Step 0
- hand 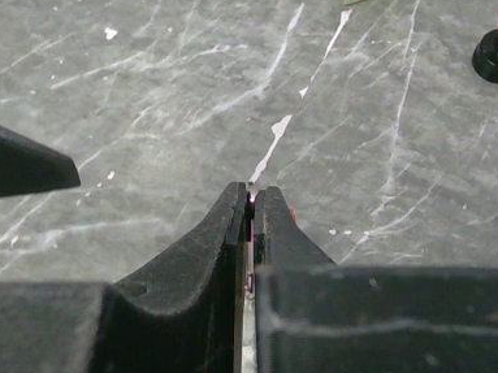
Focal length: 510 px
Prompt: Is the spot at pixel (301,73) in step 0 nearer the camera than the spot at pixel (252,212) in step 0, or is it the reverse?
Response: spot at pixel (252,212) in step 0

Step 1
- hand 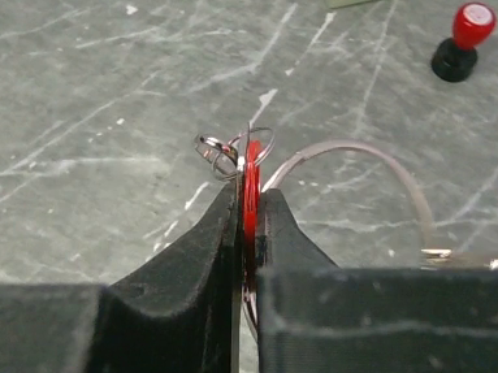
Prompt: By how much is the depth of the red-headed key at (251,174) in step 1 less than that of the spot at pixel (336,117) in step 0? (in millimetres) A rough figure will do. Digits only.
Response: 273

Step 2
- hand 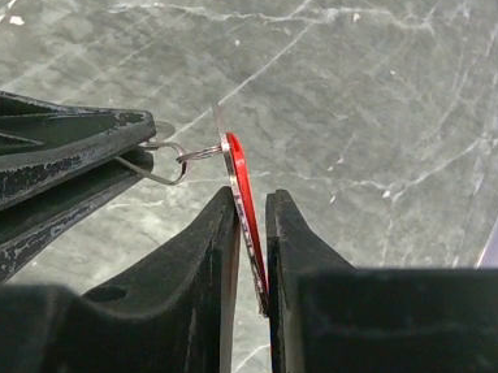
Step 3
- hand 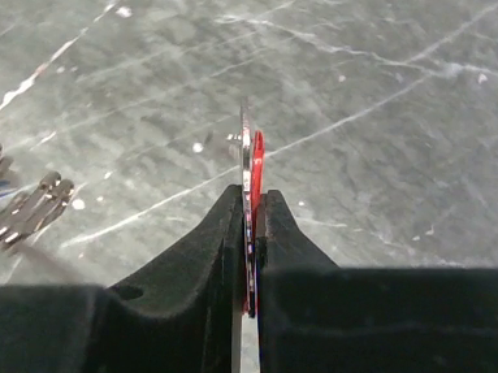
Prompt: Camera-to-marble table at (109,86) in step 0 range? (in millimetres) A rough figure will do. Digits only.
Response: 428

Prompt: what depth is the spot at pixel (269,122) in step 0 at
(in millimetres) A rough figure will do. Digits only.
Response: 403

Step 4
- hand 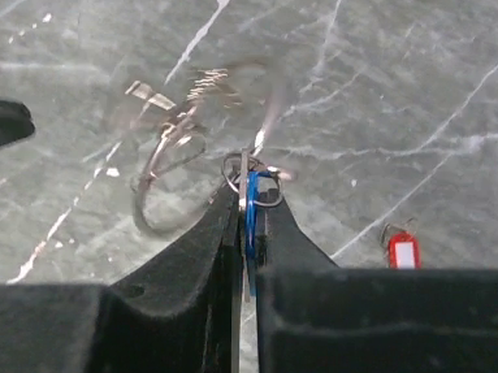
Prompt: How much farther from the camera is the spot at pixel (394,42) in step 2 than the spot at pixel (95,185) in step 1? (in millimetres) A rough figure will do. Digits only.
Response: 93

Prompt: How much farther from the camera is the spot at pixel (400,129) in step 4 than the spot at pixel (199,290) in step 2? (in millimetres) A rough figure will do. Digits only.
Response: 322

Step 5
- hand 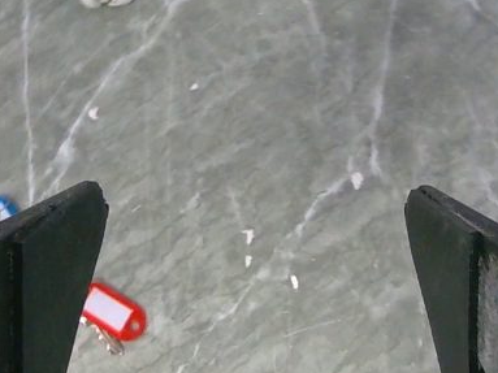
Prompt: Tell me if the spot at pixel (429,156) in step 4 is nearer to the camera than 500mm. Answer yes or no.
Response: Yes.

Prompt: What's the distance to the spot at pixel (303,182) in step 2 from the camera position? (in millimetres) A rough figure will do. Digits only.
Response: 507

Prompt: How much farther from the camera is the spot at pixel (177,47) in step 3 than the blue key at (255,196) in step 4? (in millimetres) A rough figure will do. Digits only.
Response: 243

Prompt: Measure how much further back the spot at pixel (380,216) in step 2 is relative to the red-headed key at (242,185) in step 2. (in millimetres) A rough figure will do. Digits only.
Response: 437

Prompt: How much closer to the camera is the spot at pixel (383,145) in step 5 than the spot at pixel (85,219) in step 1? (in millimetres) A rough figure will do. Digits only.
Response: 100

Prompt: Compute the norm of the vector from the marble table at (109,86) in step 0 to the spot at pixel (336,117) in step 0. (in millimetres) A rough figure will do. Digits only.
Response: 190

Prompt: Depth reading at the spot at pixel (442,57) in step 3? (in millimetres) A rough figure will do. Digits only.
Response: 434

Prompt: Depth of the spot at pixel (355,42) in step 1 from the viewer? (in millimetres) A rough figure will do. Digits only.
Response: 502

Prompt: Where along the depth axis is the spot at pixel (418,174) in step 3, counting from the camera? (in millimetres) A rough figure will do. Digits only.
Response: 449

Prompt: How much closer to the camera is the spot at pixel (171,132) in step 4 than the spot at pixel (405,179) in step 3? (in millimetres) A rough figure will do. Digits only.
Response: 68

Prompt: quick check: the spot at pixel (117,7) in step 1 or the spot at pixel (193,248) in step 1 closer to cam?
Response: spot at pixel (193,248) in step 1

